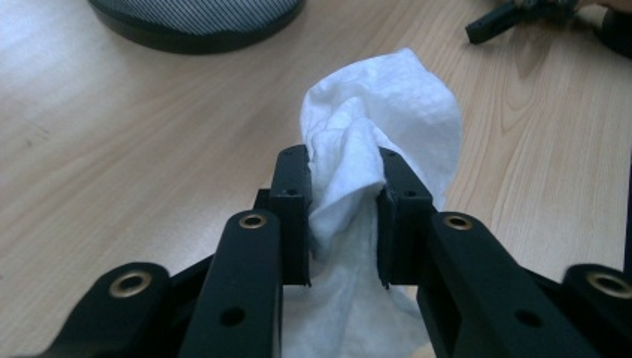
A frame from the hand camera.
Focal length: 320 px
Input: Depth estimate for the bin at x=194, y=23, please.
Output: About 226 millimetres.
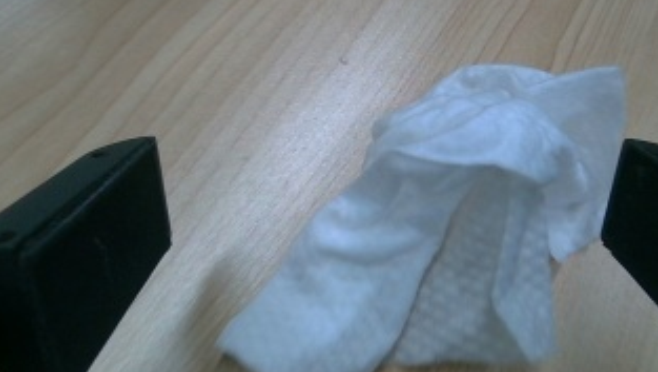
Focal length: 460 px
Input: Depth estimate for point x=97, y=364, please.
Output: About 118 millimetres.
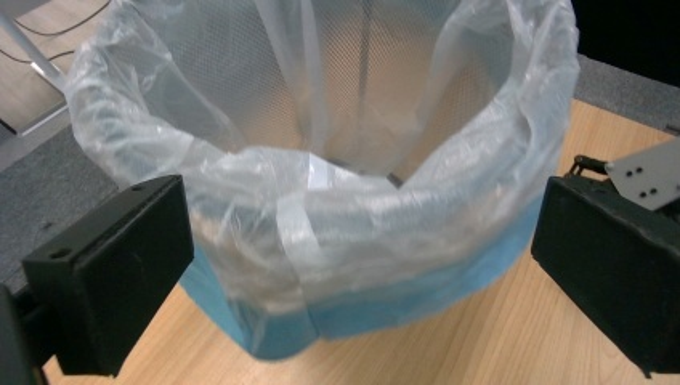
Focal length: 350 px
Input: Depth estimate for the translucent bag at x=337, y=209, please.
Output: About 110 millimetres.
